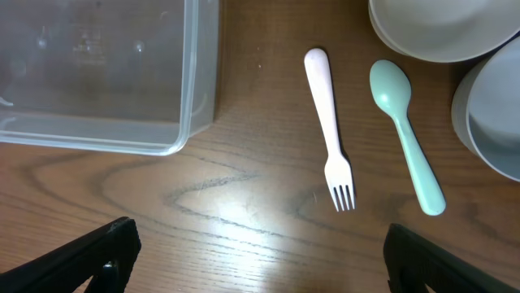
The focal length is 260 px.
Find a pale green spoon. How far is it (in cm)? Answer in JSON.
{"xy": [391, 85], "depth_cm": 24.1}
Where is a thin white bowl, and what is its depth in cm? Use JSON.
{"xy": [439, 31], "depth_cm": 23.6}
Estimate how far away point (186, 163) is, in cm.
29.3
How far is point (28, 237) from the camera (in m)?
0.342
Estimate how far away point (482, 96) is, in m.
0.238
